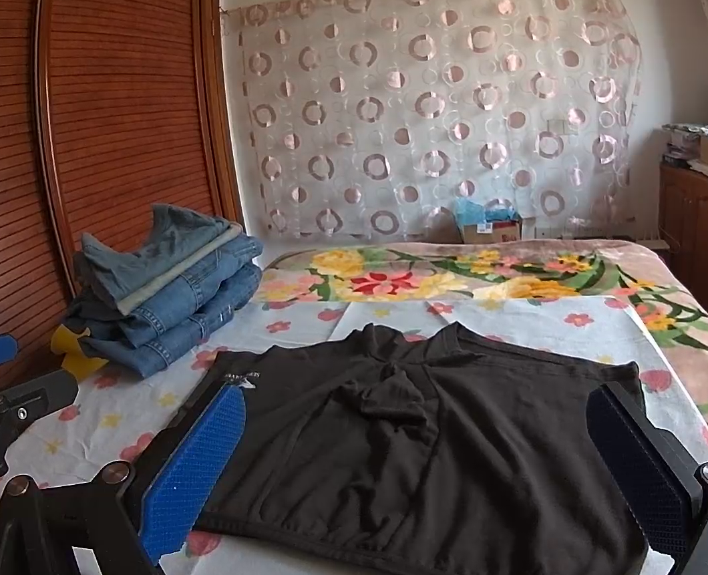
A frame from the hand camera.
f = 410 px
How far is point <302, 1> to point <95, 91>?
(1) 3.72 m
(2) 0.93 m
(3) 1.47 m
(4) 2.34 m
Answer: 3
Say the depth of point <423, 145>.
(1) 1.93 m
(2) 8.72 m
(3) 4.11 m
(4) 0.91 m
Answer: 1
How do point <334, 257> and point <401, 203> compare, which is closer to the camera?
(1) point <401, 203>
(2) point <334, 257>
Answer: 2
